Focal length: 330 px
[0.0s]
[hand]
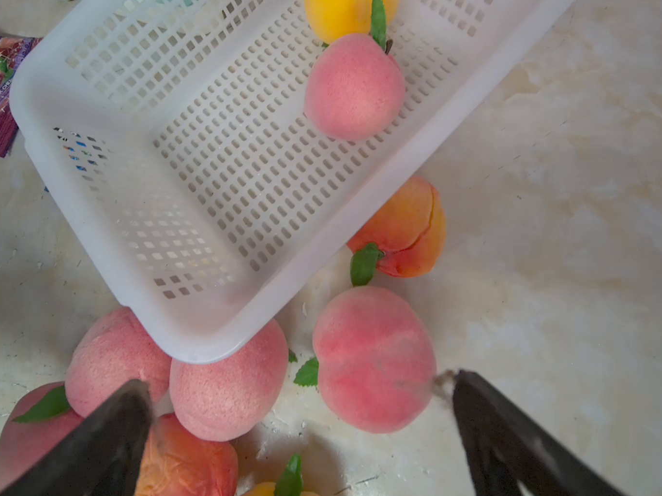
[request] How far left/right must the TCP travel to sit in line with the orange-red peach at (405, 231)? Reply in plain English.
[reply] Laterally, the orange-red peach at (405, 231) lies away from the gripper tips by 2.6 inches right.
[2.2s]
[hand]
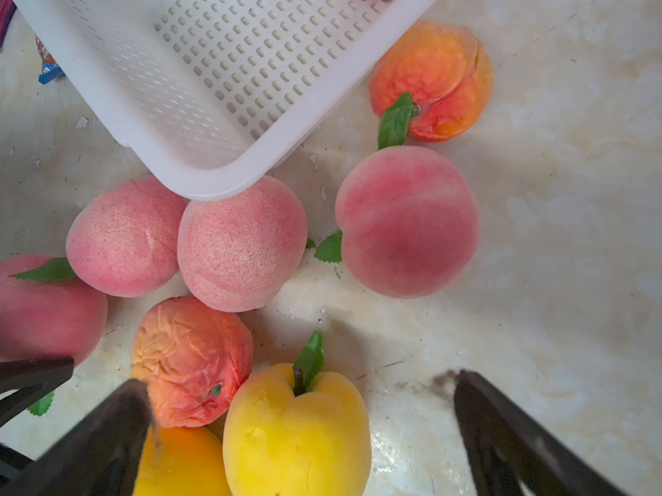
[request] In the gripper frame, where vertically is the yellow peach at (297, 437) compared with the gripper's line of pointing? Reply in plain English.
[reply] In gripper coordinates, the vertical delta from the gripper's pointing axis to the yellow peach at (297, 437) is 3.0 inches down.
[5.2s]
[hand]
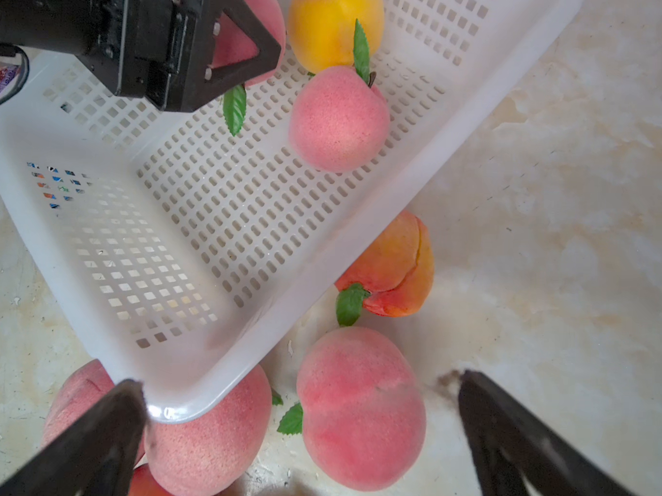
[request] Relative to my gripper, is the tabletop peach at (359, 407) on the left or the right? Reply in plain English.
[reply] To grasp the tabletop peach at (359, 407), the jaws have to slide right.
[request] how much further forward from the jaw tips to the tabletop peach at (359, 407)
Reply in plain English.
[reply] The forward distance from the fingertips along the gripper's axis to the tabletop peach at (359, 407) is 2.1 inches.
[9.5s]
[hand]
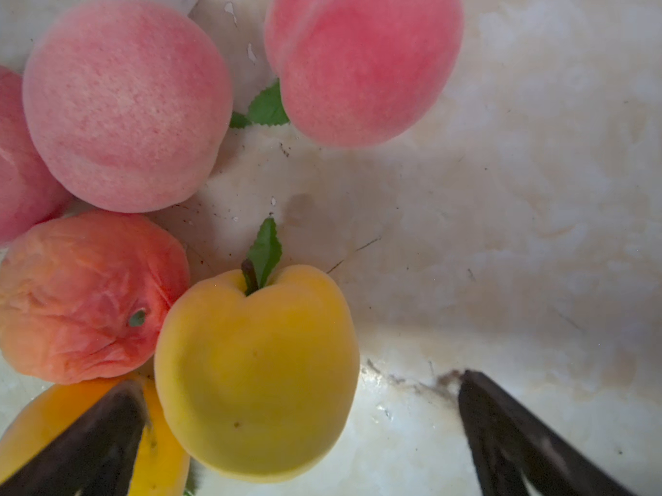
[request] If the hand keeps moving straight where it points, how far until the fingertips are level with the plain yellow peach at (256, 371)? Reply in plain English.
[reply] The approach depth from the fingertips to the plain yellow peach at (256, 371) is about 0.5 inches.
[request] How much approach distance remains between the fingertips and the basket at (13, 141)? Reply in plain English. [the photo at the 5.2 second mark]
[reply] Ignoring sideways offset, the basket at (13, 141) is ahead of the fingertips along the gripper's pointing direction by 6.7 inches.
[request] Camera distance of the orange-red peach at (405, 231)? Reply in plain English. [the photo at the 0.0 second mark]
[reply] Looking through the camera, the orange-red peach at (405, 231) is about 8.4 inches away.
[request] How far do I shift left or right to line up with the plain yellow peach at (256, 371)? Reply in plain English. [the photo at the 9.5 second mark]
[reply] For the fingers to line up with the plain yellow peach at (256, 371), the hand should shift 0.6 inches left.
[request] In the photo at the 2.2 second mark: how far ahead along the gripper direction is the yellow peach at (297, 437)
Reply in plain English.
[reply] The yellow peach at (297, 437) lies ahead of the gripper tips, along the gripper axis, by 1.3 inches.
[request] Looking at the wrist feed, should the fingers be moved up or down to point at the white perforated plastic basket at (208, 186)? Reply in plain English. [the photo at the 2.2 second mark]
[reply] Going by the hand-eye camera, the hand must shift toward the white perforated plastic basket at (208, 186) up.
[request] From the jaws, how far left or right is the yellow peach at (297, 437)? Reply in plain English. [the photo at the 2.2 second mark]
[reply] The side offset from the fingertips to the yellow peach at (297, 437) works out to 0.1 inches left.
